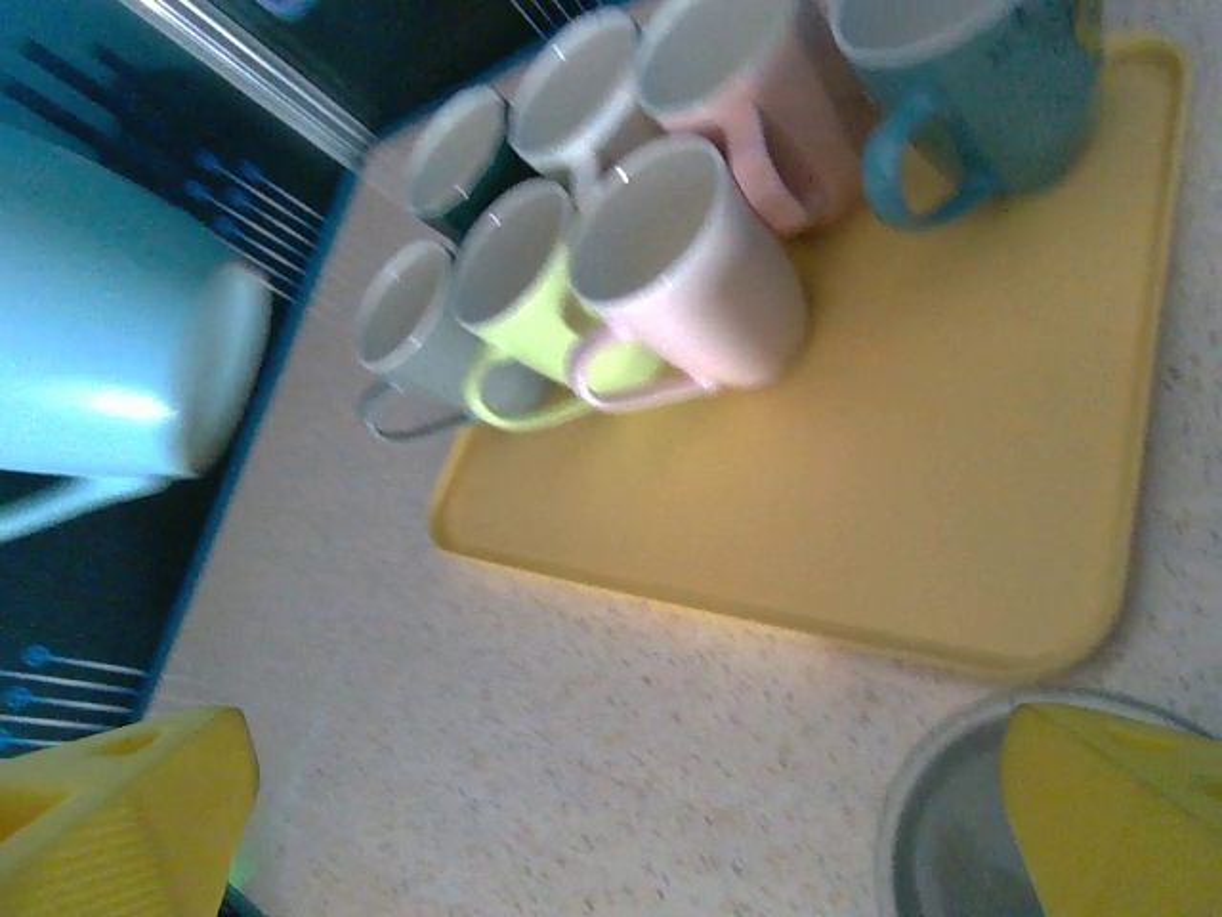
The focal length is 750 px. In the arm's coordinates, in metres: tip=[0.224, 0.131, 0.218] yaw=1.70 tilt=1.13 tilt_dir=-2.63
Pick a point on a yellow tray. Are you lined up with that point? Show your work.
Yellow tray: pixel (923, 497)
Going straight down, the gripper lands at: (901, 808)
Error right in the image ≈ -0.006 m (as if seen from straight overhead; perspective puts the point's pixel right of the landing spot)
Error up in the image ≈ 0.121 m
Image right, in the arm's axes = (cos(yaw), sin(yaw)) = (cos(1.70), sin(1.70)) = (-0.129, 0.992)
Image up, in the arm's axes = (-sin(yaw), cos(yaw)) = (-0.992, -0.129)
Move = error right × image right + error up × image up = -0.006 × (-0.129, 0.992) + 0.121 × (-0.992, -0.129) = (-0.119, -0.022) m
New position = tip + move = (0.224, 0.131) + (-0.119, -0.022) = (0.105, 0.109) m
Length of the move = √((-0.119)² + (-0.022)²) = 0.121 m
Lined up (within 0.02 m)? 0.121 ≥ 0.02, so no
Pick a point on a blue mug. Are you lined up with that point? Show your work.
Blue mug: pixel (986, 85)
Going straight down, the gripper lands at: (901, 808)
Error right in the image ≈ 0.065 m
Error up in the image ≈ 0.220 m
Image right, in the arm's axes = (cos(yaw), sin(yaw)) = (cos(1.70), sin(1.70)) = (-0.129, 0.992)
Image up, in the arm's axes = (-sin(yaw), cos(yaw)) = (-0.992, -0.129)
Move = error right × image right + error up × image up = 0.065 × (-0.129, 0.992) + 0.220 × (-0.992, -0.129) = (-0.227, 0.036) m
New position = tip + move = (0.224, 0.131) + (-0.227, 0.036) = (-0.003, 0.167) m
Length of the move = √((-0.227)² + 0.036²) = 0.230 m
Lined up (within 0.02 m)? 0.230 ≥ 0.02, so no
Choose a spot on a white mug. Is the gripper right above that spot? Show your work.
White mug: pixel (579, 119)
Going straight down, the gripper lands at: (901, 808)
Error right in the image ≈ -0.099 m
Error up in the image ≈ 0.322 m
Image right, in the arm's axes = (cos(yaw), sin(yaw)) = (cos(1.70), sin(1.70)) = (-0.129, 0.992)
Image up, in the arm's axes = (-sin(yaw), cos(yaw)) = (-0.992, -0.129)
Move = error right × image right + error up × image up = -0.099 × (-0.129, 0.992) + 0.322 × (-0.992, -0.129) = (-0.307, -0.140) m
New position = tip + move = (0.224, 0.131) + (-0.307, -0.140) = (-0.083, -0.009) m
Length of the move = √((-0.307)² + (-0.140)²) = 0.337 m
Lined up (within 0.02 m)? 0.337 ≥ 0.02, so no
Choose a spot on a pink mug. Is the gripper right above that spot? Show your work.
Pink mug: pixel (680, 272)
Going straight down, the gripper lands at: (901, 808)
Error right in the image ≈ -0.049 m
Error up in the image ≈ 0.189 m
Image right, in the arm's axes = (cos(yaw), sin(yaw)) = (cos(1.70), sin(1.70)) = (-0.129, 0.992)
Image up, in the arm's axes = (-sin(yaw), cos(yaw)) = (-0.992, -0.129)
Move = error right × image right + error up × image up = -0.049 × (-0.129, 0.992) + 0.189 × (-0.992, -0.129) = (-0.181, -0.073) m
New position = tip + move = (0.224, 0.131) + (-0.181, -0.073) = (0.043, 0.058) m
Length of the move = √((-0.181)² + (-0.073)²) = 0.195 m
Lined up (within 0.02 m)? 0.195 ≥ 0.02, so no
